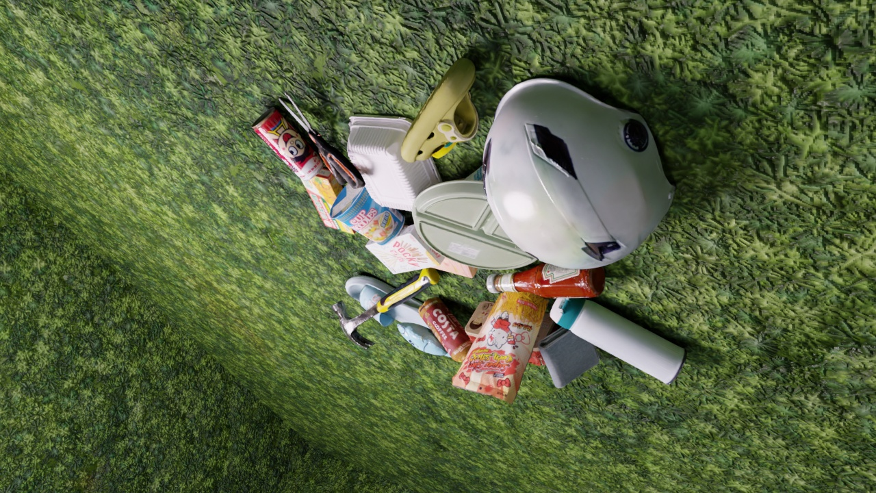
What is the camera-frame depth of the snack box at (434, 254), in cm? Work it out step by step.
Edges: (402, 231), (470, 278)
True size parallel to the image plane ≈ 15.6 cm
Size in pixels = √((470 - 402)² + (278 - 231)²) = 83 px
Focal length ≈ 630 px
Depth = focal length · true size / size in pixels = 630 · 15.6 / 83 = 118.4 cm
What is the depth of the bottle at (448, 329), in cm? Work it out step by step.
Edges: (425, 300), (466, 356)
True size parallel to the image plane ≈ 14.3 cm
Size in pixels = √((466 - 425)² + (356 - 300)²) = 69 px
Depth = focal length · true size / size in pixels = 630 · 14.3 / 69 = 130.6 cm
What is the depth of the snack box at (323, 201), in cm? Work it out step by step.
Edges: (320, 170), (353, 234)
True size parallel to the image plane ≈ 14.0 cm
Size in pixels = √((353 - 320)² + (234 - 170)²) = 72 px
Depth = focal length · true size / size in pixels = 630 · 14.0 / 72 = 122.5 cm
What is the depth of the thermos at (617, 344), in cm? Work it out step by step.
Edges: (554, 303), (680, 368)
True size parallel to the image plane ≈ 24.0 cm
Size in pixels = √((680 - 554)² + (368 - 303)²) = 142 px
Depth = focal length · true size / size in pixels = 630 · 24.0 / 142 = 106.5 cm
